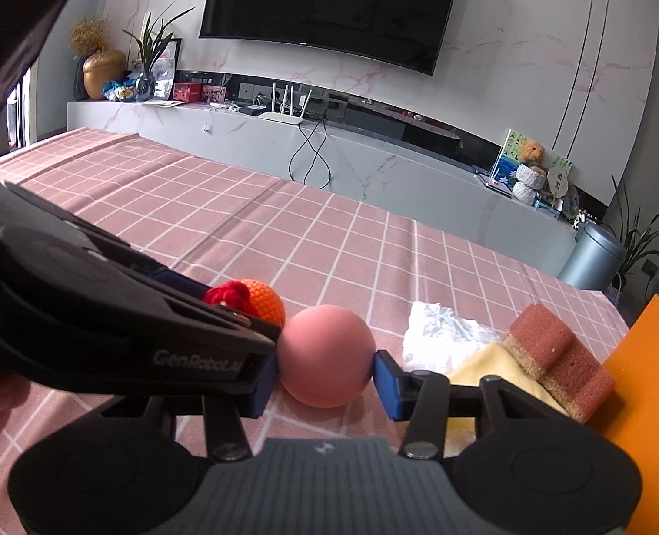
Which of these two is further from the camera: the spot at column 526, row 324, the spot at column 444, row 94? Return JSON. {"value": "spot at column 444, row 94"}
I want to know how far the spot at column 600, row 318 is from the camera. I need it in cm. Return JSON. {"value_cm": 33.9}
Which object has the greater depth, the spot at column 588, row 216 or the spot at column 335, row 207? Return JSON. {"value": "spot at column 588, row 216"}
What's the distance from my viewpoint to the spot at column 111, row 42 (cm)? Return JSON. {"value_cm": 144.3}
